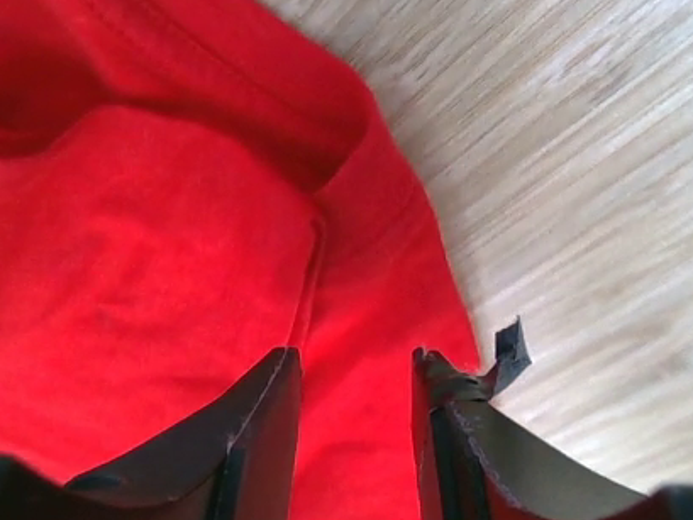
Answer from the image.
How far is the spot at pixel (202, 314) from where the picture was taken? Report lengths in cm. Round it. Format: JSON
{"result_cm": 18}
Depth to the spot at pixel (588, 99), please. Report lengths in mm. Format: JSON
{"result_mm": 143}
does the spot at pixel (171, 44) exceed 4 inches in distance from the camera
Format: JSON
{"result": true}
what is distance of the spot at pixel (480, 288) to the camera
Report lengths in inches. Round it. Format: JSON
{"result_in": 7}
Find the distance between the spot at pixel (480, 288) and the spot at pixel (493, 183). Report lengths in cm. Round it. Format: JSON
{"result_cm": 3}
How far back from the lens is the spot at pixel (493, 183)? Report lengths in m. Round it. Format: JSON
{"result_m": 0.16}
